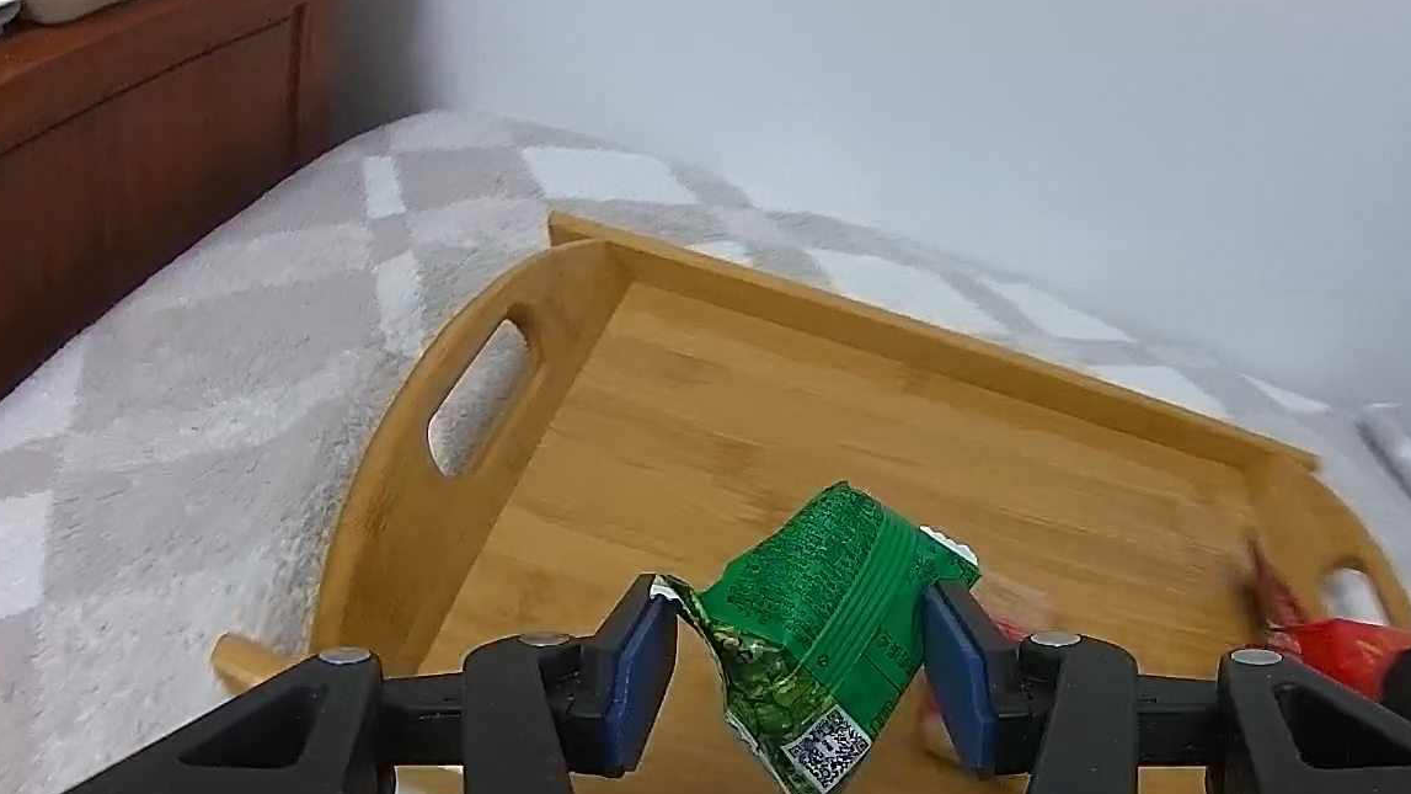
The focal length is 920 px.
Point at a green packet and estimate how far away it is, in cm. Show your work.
Location: (808, 624)
Opposite edges: (729, 721), (870, 498)
Size in the image = sqrt((870 - 729)^2 + (721 - 498)^2) = 264 px
True size ≈ 4.5 cm
Distance from the camera = focal length * true size / size in the image = 920 * 4.5 / 264 = 15.7 cm
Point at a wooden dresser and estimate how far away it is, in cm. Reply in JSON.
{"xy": [105, 186], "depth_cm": 32.5}
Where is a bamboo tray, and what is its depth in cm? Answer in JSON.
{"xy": [691, 397], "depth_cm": 33.8}
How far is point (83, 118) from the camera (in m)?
0.294
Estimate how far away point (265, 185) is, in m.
0.460
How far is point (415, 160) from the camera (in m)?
0.476
